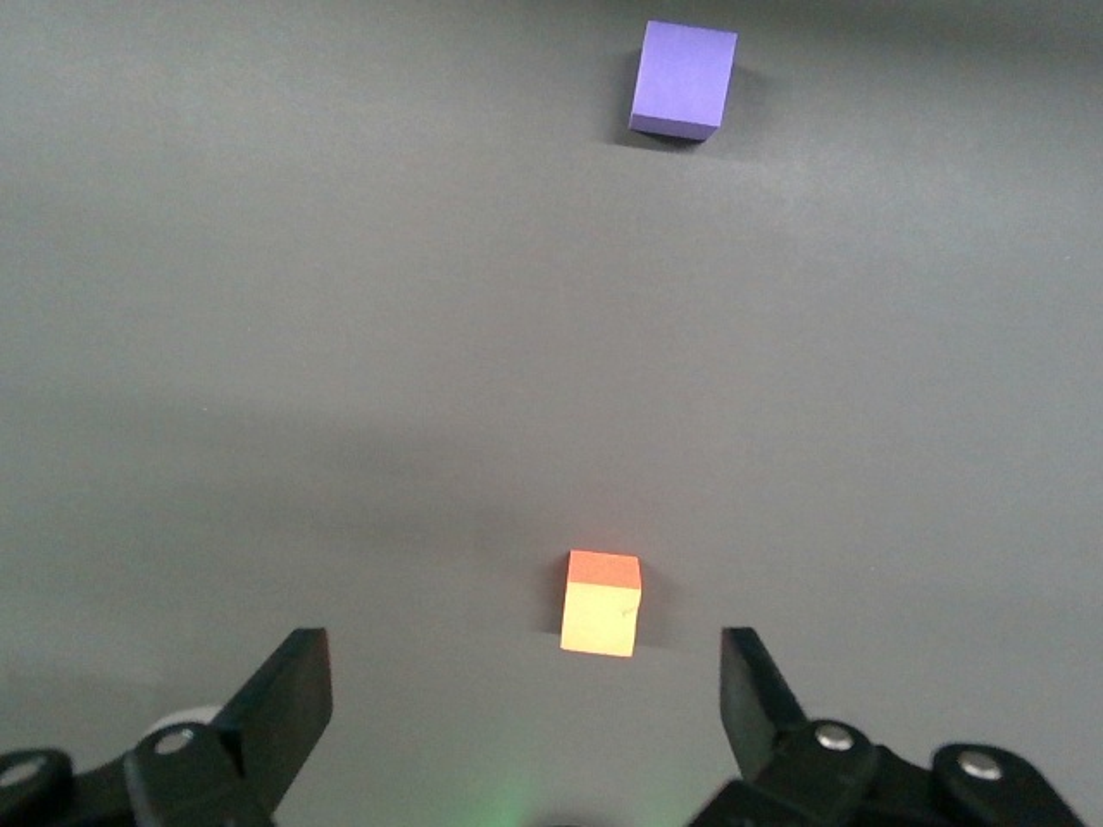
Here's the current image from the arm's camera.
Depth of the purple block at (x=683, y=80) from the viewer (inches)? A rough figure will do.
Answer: roughly 18 inches
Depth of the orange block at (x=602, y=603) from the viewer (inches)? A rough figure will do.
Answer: roughly 21 inches
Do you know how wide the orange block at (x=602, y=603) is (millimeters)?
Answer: roughly 60 millimeters
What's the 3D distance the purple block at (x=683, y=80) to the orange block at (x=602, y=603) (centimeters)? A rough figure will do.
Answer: roughly 39 centimeters
